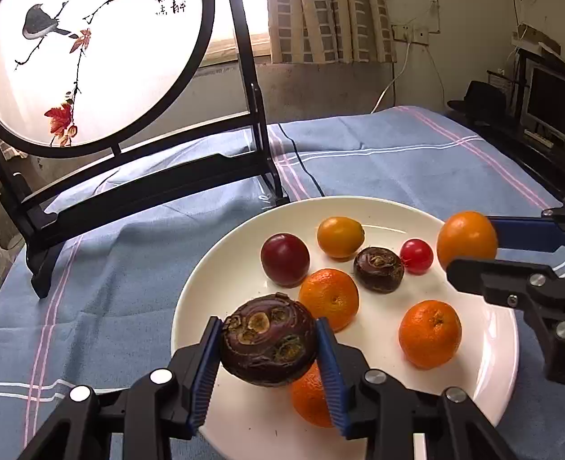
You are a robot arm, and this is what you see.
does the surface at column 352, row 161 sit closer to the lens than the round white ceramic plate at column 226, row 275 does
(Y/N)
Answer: N
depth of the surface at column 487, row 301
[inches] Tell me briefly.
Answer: In this image, the depth of the surface at column 487, row 301 is roughly 3.5 in.
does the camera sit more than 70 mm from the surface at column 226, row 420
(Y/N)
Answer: Y
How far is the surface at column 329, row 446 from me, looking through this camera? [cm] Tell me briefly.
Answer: The surface at column 329, row 446 sits 12.5 cm from the camera.
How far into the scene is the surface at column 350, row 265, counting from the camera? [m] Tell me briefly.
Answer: The camera sees the surface at column 350, row 265 at a depth of 0.241 m.
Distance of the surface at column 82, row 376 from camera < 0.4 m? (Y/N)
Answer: Y
